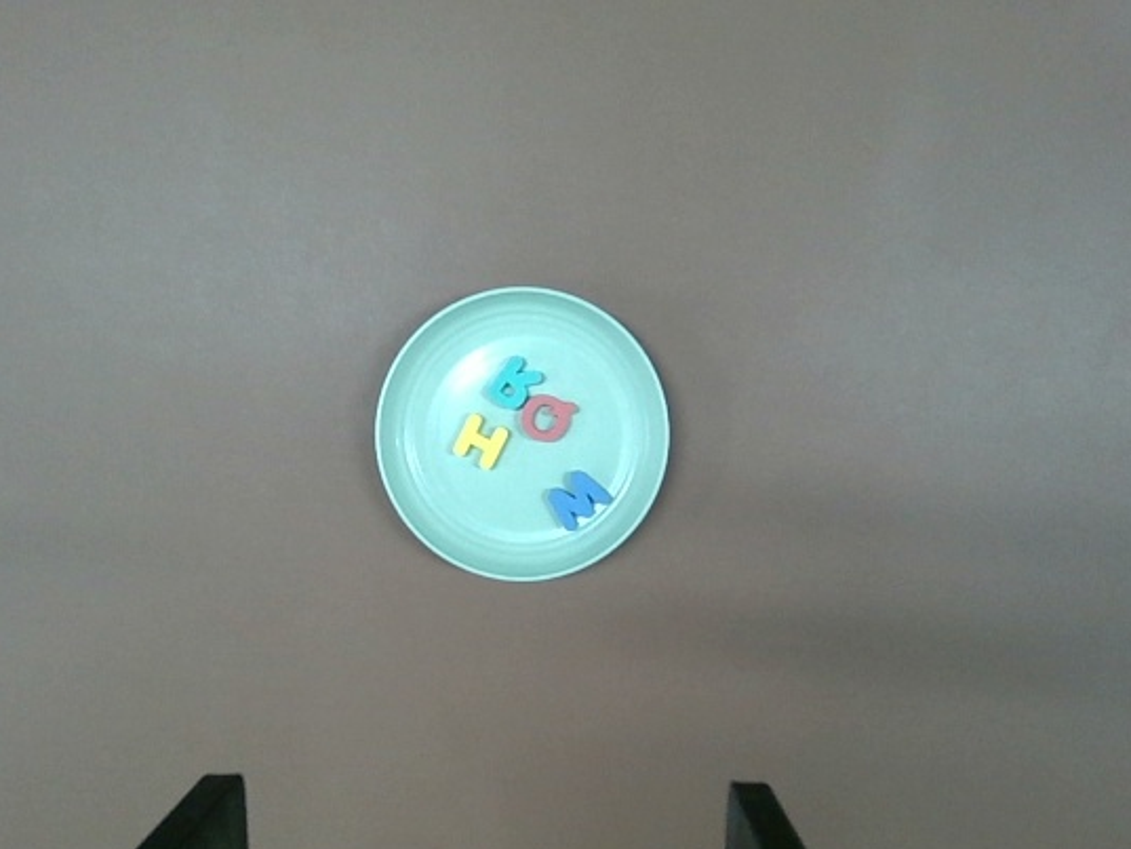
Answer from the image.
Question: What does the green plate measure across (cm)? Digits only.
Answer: 20.0

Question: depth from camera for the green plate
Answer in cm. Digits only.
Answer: 57.5

